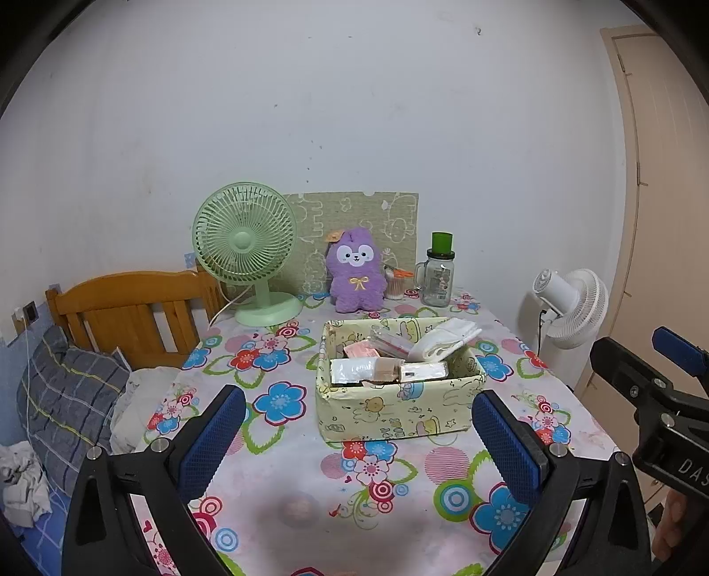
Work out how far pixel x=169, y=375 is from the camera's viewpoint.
about 539 mm
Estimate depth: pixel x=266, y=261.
about 519 mm
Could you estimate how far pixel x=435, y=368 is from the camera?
about 290 mm
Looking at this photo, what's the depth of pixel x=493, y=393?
about 98 mm
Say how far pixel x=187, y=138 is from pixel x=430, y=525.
about 948 mm
